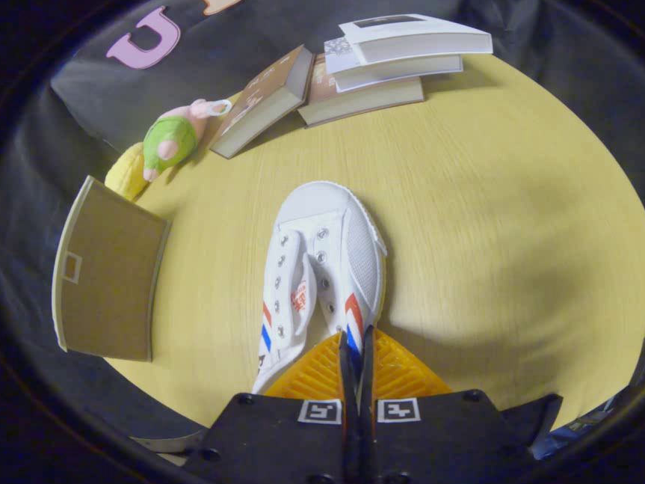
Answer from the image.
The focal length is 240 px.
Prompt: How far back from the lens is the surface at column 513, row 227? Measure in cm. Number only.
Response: 15.3

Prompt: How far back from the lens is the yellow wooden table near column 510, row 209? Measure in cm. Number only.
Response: 15.8

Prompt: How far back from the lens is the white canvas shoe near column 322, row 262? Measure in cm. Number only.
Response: 17.0

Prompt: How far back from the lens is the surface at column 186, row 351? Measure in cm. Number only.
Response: 26.3

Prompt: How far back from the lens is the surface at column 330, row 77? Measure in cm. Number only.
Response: 28.8

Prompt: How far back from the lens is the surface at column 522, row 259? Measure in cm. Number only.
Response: 14.2

